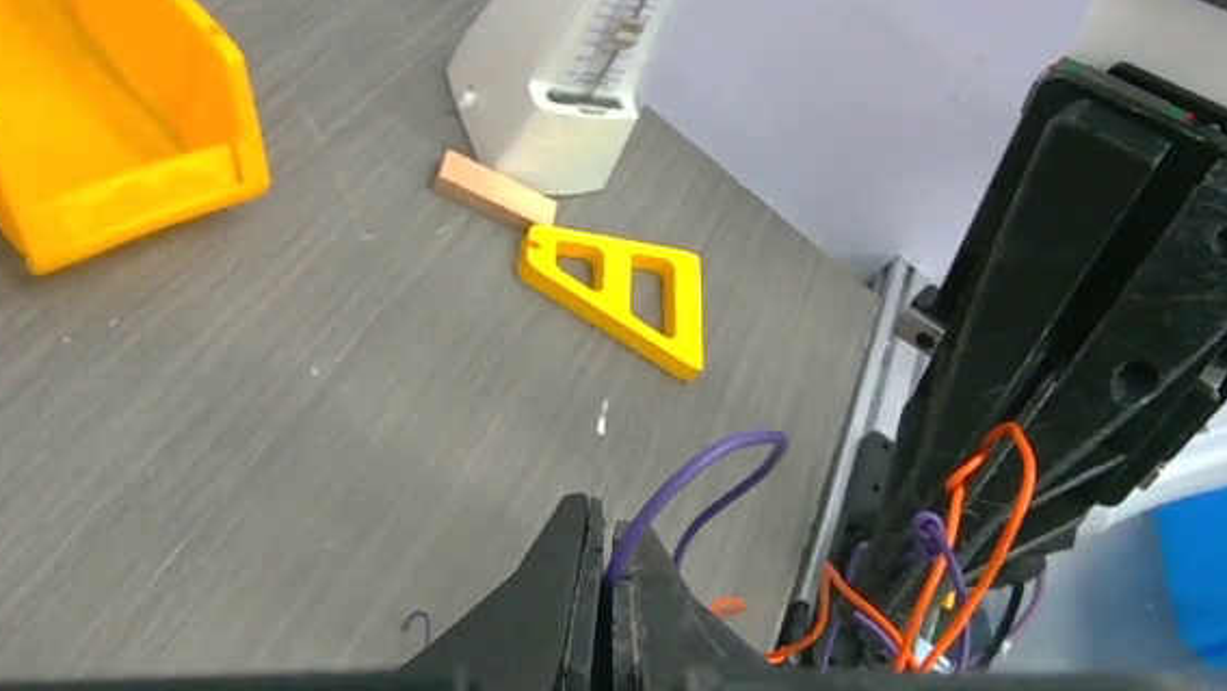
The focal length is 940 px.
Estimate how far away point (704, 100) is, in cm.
75.6
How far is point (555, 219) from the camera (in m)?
0.608
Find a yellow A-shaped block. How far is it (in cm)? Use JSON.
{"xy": [615, 256], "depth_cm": 59.7}
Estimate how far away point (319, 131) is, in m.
0.541
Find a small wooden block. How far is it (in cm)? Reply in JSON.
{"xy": [487, 191], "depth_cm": 56.9}
